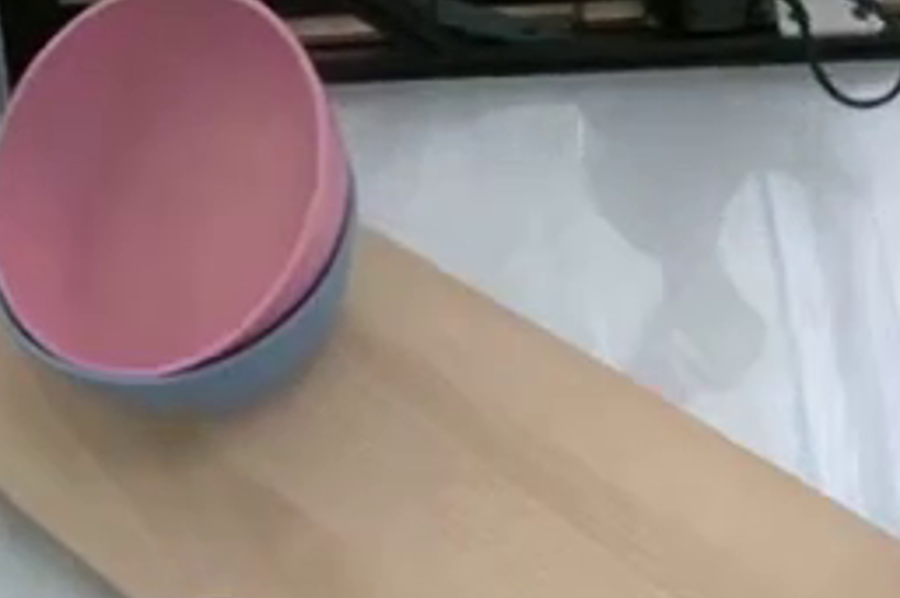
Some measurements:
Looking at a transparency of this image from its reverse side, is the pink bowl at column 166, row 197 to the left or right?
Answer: right
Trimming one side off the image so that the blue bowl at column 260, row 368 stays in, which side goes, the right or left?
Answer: right
